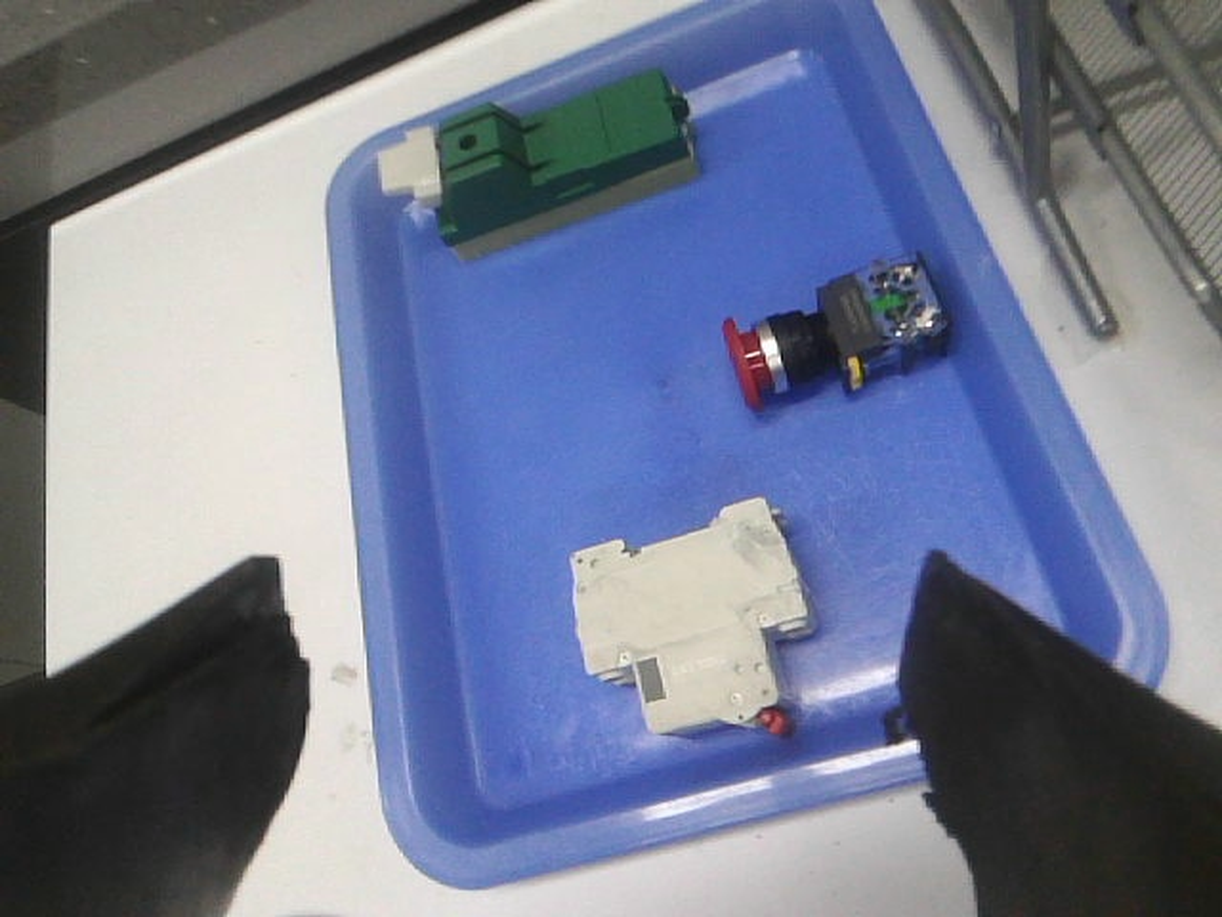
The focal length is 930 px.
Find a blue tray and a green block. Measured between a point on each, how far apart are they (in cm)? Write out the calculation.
Blue tray: at (545, 402), depth ~ 39.5 cm
Green block: at (520, 176), depth ~ 39.7 cm
Offset in the image plane ~ 9.6 cm
Depth offset = 39.7 - 39.5 = 0.2 cm
Straight-line distance = sqrt(offset in the image plane**2 + depth offset**2) = sqrt(9.6**2 + 0.2**2) = 9.6 cm
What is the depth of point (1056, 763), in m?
0.079
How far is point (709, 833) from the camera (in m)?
0.316
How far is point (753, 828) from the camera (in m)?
0.313
